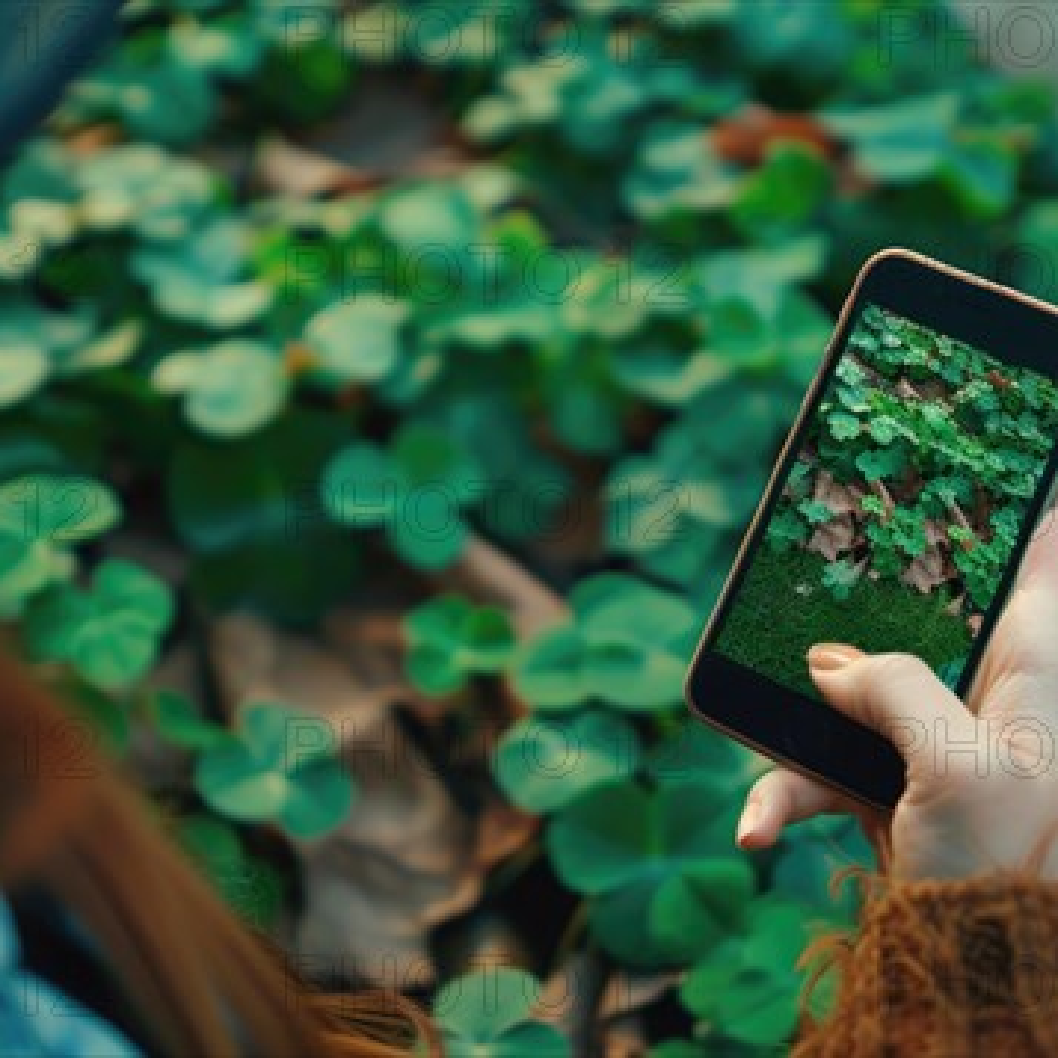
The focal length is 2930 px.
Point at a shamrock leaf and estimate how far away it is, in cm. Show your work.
Pixel: (653, 866)
Endpoints: (564, 807), (739, 923)
Size in the image = √((739 − 564)² + (923 − 807)²) = 210 px
Real size ≈ 6.1 cm
Distance = focal length × real size / size in the image = 2930 × 6.1 / 210 = 85.1 cm
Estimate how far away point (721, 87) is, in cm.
109.6
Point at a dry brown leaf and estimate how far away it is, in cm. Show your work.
Pixel: (386, 819)
Endpoints: (259, 620), (431, 976)
Size in the image = √((431 − 259)² + (976 − 620)²) = 395 px
Real size ≈ 11.9 cm
Distance = focal length × real size / size in the image = 2930 × 11.9 / 395 = 88.3 cm
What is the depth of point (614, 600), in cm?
90.2
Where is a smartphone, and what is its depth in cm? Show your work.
Pixel: (893, 505)
Endpoints: (769, 754), (1012, 291)
Size in the image = √((1012 − 769)² + (754 − 291)²) = 523 px
Real size ≈ 13.2 cm
Distance = focal length × real size / size in the image = 2930 × 13.2 / 523 = 74.0 cm
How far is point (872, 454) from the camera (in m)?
0.75
